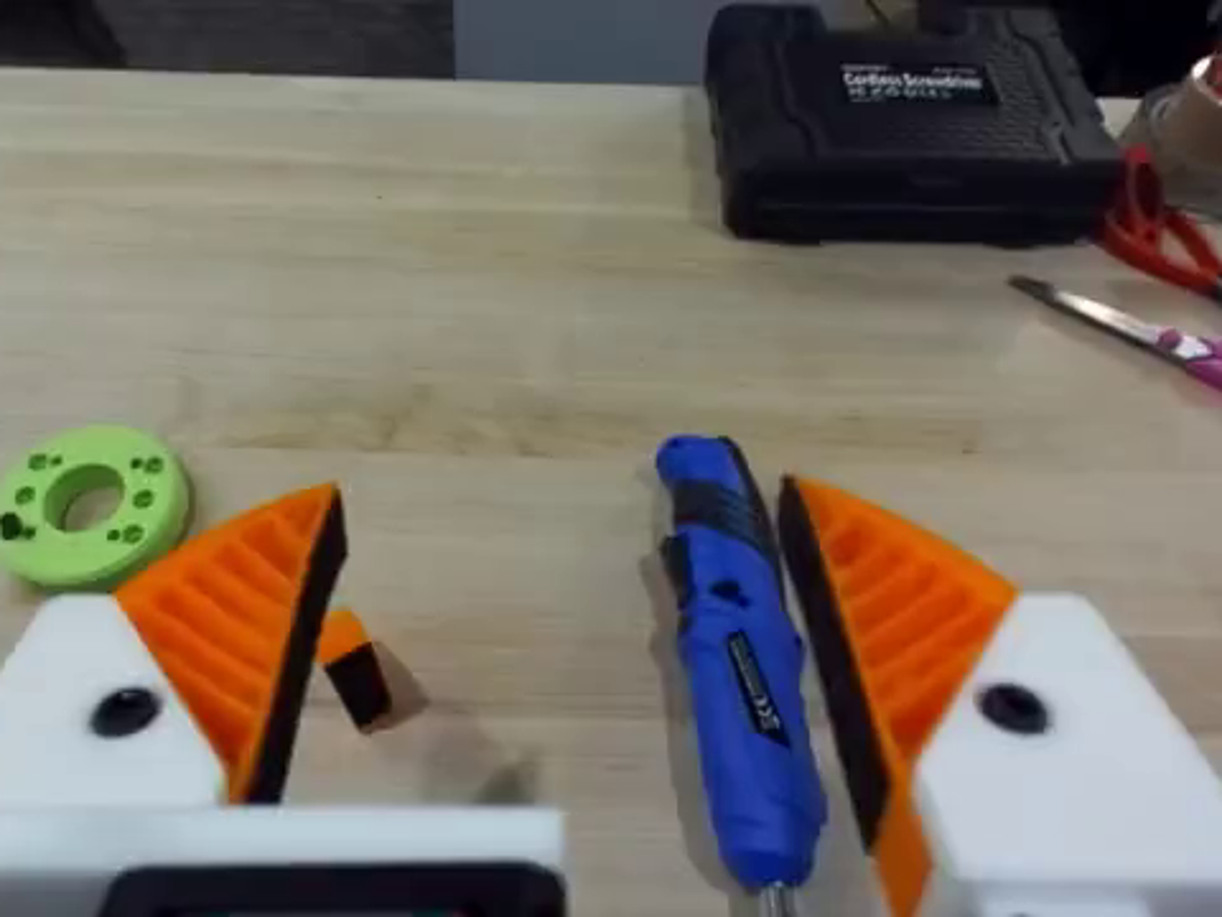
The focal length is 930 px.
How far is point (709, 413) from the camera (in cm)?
50.8
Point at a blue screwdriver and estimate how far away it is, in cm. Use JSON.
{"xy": [742, 666], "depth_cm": 38.5}
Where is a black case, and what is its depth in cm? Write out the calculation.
Location: (912, 115)
Edge pixels: (711, 123), (1101, 123)
Span in the image = 1101 - 711 = 390 px
True span ≈ 23.0 cm
Distance from the camera = focal length × true span / span in the image = 930 × 23.0 / 390 = 54.8 cm
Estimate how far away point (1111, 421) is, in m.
0.51
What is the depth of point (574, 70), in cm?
158.1
